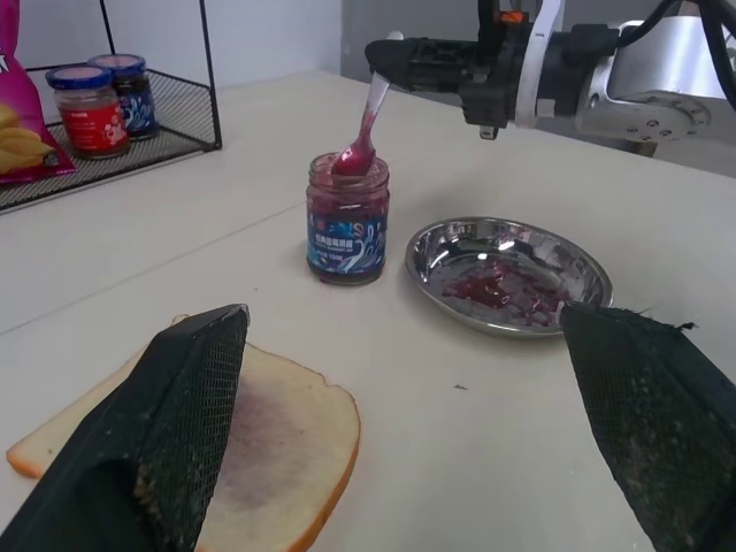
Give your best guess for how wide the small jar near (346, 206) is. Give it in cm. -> 5
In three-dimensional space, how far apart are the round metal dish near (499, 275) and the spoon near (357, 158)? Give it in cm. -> 14
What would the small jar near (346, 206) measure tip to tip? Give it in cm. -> 8
